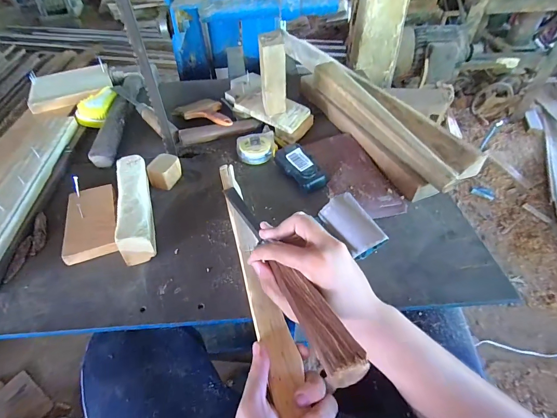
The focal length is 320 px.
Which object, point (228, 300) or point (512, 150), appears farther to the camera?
point (512, 150)

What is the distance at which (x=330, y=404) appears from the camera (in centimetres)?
29.3

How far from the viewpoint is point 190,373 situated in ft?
1.460

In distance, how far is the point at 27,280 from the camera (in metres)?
0.390

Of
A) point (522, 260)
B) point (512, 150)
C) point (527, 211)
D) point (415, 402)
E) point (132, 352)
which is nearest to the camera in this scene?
point (415, 402)

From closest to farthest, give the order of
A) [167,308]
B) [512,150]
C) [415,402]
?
[415,402]
[167,308]
[512,150]

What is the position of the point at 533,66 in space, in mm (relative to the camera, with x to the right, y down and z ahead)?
(1351, -758, 1798)

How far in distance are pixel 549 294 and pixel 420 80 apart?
990mm

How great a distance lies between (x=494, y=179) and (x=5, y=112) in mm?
2504

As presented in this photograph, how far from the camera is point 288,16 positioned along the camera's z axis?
42.8 centimetres

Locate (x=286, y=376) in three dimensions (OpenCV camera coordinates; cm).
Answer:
(0.7, 16.2, 30.7)

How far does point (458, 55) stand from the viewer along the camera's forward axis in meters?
1.423

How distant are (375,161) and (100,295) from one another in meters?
0.464

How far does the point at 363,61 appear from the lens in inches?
49.92

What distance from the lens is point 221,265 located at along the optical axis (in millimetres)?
412

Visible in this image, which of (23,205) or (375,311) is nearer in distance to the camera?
(375,311)

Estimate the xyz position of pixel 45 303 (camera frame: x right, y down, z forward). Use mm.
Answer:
(-289, 117, 370)

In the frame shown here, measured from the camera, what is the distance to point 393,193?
0.503m

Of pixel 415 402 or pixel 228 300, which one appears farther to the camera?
pixel 228 300

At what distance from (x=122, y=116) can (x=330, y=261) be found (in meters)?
0.529

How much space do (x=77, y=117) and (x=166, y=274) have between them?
1.380ft

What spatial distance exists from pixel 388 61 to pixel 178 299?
4.086 feet

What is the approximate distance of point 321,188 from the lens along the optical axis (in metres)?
0.507
